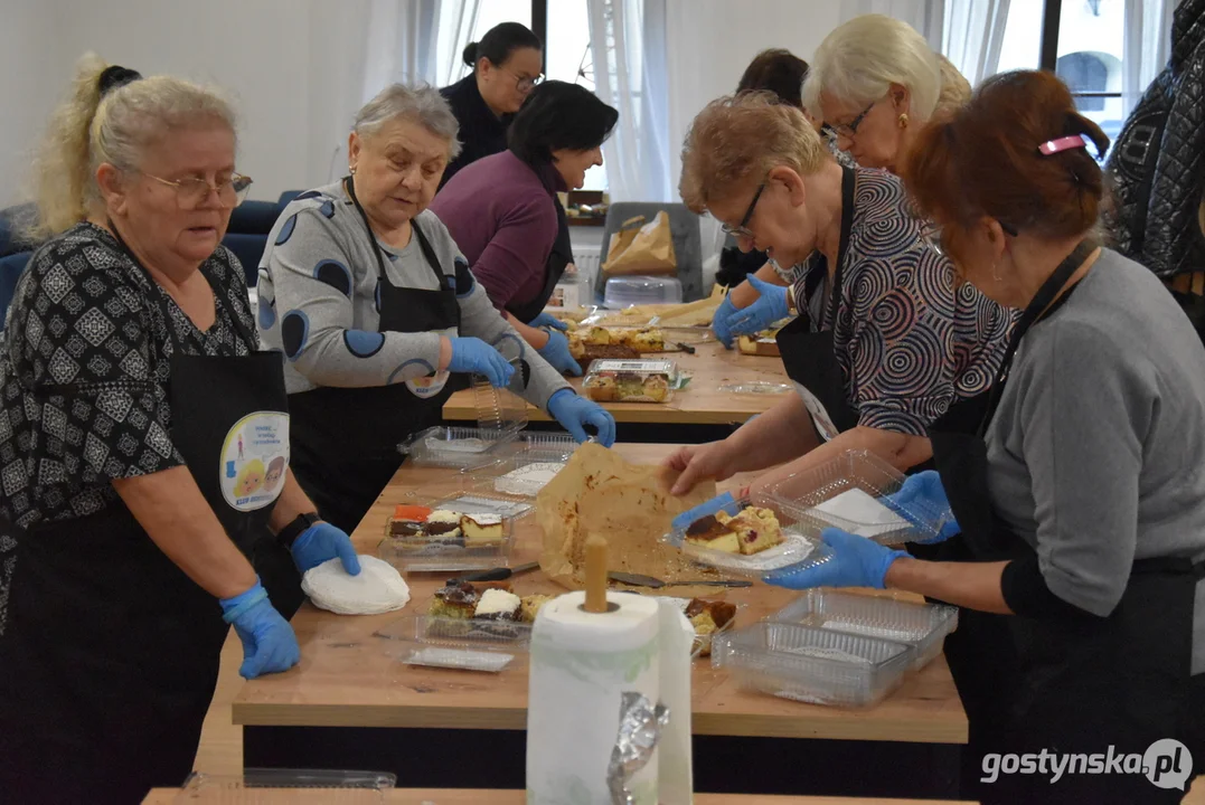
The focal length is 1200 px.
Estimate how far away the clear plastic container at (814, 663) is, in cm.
164.6
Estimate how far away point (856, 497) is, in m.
2.164
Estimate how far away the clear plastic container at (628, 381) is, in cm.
358.2
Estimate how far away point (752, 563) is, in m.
2.035
